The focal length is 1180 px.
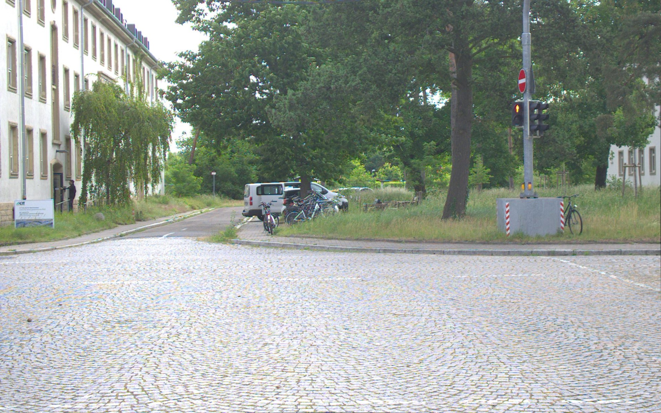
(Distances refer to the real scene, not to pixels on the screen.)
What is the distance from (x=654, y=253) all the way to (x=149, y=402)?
62.9 ft

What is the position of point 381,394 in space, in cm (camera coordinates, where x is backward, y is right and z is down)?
(-868, 39, 141)

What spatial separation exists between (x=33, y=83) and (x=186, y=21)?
6938 millimetres

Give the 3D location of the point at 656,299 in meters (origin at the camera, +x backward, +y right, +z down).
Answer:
(-15.66, 4.35, 1.29)

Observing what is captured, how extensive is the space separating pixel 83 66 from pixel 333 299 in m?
47.6

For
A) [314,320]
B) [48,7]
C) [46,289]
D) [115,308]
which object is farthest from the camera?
[48,7]

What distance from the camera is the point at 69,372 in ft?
32.6

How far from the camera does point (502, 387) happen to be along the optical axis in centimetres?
899

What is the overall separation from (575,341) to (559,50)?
68.1 ft

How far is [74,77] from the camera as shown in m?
58.7

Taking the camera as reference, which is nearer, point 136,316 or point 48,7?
point 136,316

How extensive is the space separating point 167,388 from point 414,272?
1185 centimetres

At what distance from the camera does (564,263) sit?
22073mm

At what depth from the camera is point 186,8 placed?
161 feet

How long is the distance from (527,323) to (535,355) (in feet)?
8.25

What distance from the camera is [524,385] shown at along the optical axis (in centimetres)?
907

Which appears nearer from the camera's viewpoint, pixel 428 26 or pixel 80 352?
pixel 80 352

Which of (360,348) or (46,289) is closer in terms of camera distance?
(360,348)

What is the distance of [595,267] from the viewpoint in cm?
2108

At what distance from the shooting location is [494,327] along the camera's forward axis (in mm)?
12752

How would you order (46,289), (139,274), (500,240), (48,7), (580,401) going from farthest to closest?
(48,7) → (500,240) → (139,274) → (46,289) → (580,401)

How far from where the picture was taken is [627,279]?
18.6m

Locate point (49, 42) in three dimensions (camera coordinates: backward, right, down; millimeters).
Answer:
(-53072, -12561, -7156)
